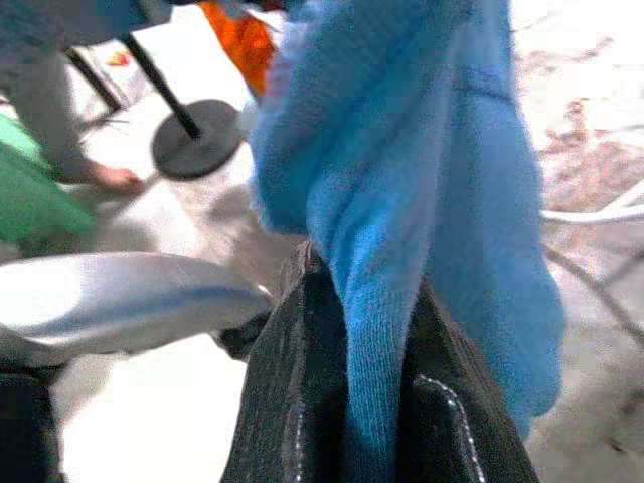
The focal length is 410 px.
Question: Determine the additional camera distance of the spot at (620, 137) over the spot at (365, 166). No need to be exact.
Answer: 90 centimetres

Question: Which has the larger distance to the camera, the spot at (641, 92) or the spot at (378, 432)?
Answer: the spot at (641, 92)

Question: Estimate the distance from the camera to the spot at (176, 196). No need to be exact.
Answer: 114 centimetres

Question: Estimate the distance from the camera to the spot at (630, 153). No need to be exact.
Answer: 94 centimetres

Question: How far are the spot at (559, 51) and the spot at (378, 432) from each other? No need to be exact.
Answer: 134 centimetres

Question: distance between the spot at (365, 166) and the spot at (630, 153)? No need to be exact.
Answer: 114 centimetres

Question: Find the depth of the spot at (559, 51). No need to be exact.
Answer: 110 centimetres

